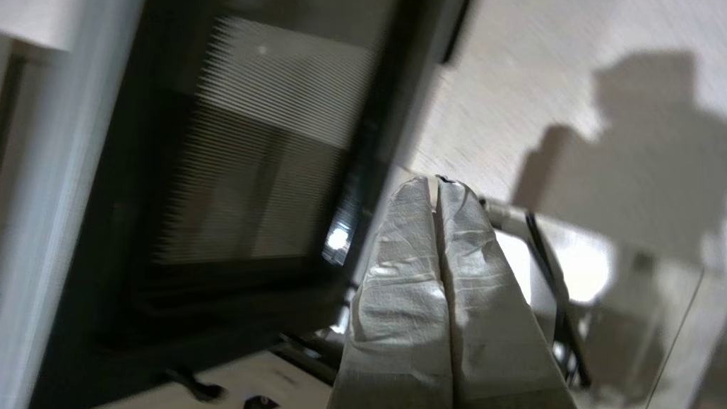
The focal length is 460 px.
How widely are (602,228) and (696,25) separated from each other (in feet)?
0.52

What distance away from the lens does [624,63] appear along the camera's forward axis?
336 millimetres

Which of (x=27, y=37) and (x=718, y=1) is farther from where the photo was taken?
(x=27, y=37)

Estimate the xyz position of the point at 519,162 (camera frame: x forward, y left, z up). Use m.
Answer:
(0.370, -0.129, 0.035)

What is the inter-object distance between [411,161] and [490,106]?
0.274ft

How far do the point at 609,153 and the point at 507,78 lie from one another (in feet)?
0.33

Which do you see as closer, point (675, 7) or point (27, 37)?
point (675, 7)

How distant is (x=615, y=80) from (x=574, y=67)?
0.107 feet

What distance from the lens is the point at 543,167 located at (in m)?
0.36

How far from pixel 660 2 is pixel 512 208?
18.6cm

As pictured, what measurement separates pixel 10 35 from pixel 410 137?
2.272 ft

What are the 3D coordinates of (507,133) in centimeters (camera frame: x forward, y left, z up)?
(37.4, -12.0, 5.9)

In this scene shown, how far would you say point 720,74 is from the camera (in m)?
0.31

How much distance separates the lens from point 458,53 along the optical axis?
393mm

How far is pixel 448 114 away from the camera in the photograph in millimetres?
397

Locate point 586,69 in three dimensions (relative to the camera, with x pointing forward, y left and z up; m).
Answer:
(0.348, -0.175, 0.106)

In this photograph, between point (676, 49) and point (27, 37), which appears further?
point (27, 37)

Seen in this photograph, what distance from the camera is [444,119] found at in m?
0.40

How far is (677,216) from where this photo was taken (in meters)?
0.32

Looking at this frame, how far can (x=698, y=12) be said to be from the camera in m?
0.32

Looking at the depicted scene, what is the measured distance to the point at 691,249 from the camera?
313 millimetres
